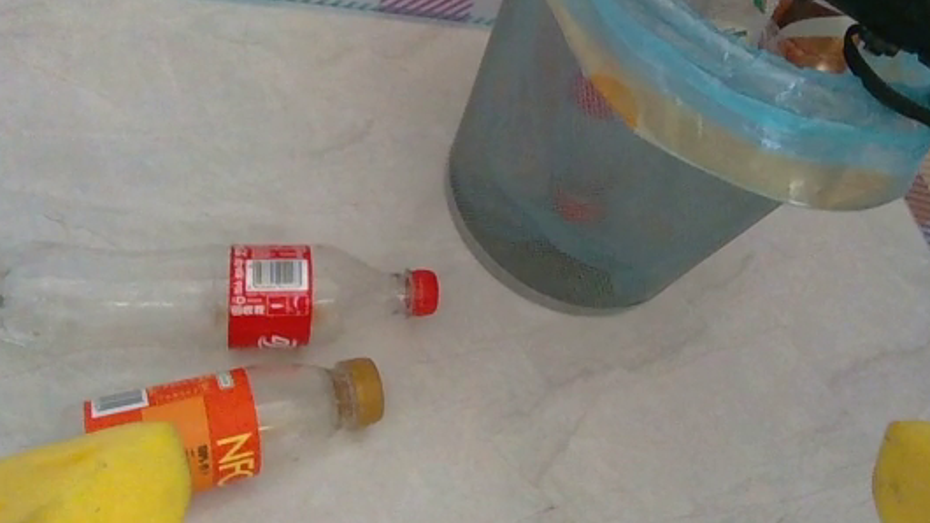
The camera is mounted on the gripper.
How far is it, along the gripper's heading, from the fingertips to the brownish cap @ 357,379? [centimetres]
24.3 cm.

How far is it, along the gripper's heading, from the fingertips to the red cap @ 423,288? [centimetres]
30.4 cm.

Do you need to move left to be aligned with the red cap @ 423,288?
Yep.

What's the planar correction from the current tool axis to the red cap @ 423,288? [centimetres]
Left by 6.5 cm and down by 17.3 cm.

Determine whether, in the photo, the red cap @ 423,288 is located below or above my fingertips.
Above.

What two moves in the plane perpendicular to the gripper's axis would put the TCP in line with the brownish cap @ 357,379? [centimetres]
Left by 9.7 cm and down by 19.6 cm.

